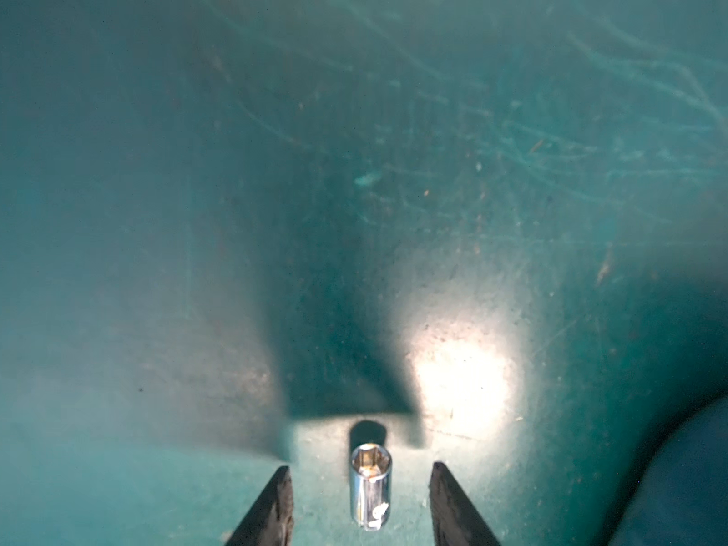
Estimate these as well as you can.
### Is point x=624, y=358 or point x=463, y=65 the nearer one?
Point x=463, y=65.

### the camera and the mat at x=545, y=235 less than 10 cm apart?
Yep.

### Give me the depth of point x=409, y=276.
Approximately 8.3 cm.

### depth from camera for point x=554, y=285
Approximately 8.6 cm.

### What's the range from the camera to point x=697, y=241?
Approximately 8.4 cm.

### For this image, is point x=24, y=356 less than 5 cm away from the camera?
Nope.

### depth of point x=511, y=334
Approximately 9.0 cm.

